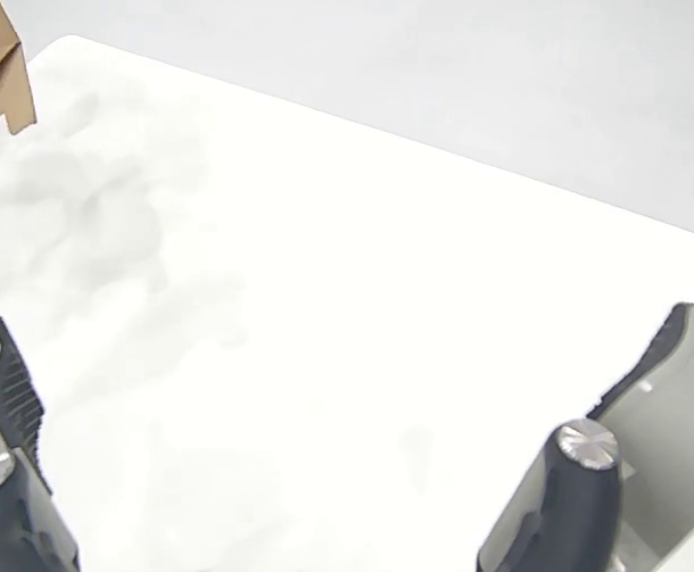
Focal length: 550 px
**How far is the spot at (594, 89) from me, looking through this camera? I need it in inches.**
about 47.5 in

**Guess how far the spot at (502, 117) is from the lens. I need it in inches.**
about 48.2 in

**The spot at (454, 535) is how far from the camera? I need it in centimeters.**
about 24.5 cm

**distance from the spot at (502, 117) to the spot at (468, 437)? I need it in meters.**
about 1.101 m

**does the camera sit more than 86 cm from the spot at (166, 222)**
no

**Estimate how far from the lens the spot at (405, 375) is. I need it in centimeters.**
about 29.2 cm

